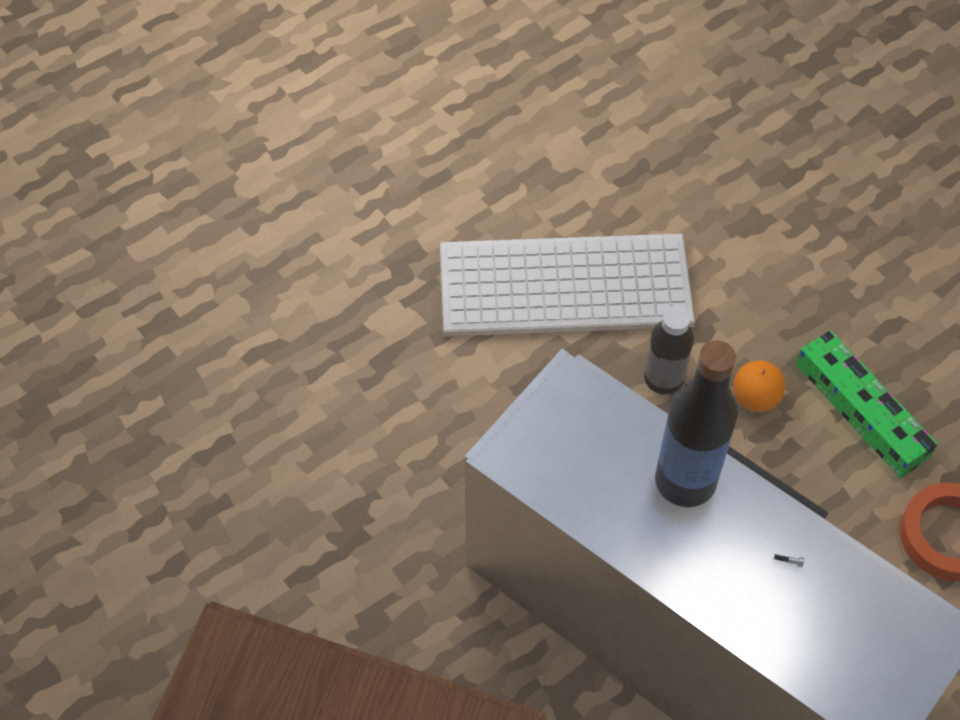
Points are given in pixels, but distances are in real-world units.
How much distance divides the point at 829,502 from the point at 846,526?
0.034 m

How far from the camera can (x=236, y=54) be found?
2134mm

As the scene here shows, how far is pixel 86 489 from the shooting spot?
5.919 feet

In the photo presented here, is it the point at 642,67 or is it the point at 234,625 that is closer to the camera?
the point at 234,625

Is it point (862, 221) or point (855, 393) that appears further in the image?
point (862, 221)

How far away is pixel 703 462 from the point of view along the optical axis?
1434mm

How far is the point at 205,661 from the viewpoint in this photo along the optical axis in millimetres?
1410

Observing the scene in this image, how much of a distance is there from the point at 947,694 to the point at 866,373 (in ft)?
1.232

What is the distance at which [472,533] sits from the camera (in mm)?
1671

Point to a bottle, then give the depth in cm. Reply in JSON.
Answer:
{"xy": [669, 352], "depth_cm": 179.0}

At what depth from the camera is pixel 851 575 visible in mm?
1480

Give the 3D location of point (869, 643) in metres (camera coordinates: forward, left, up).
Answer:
(1.446, -0.353, -0.257)

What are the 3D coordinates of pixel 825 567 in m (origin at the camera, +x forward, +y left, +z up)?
(1.484, -0.321, -0.193)

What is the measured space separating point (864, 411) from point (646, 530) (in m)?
0.434

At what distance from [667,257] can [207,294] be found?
1.845 ft

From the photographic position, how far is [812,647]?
4.737 feet

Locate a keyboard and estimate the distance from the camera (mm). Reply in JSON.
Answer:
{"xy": [562, 284], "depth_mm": 1928}

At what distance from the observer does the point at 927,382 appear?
1879mm

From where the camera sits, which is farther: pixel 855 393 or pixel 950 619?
pixel 855 393
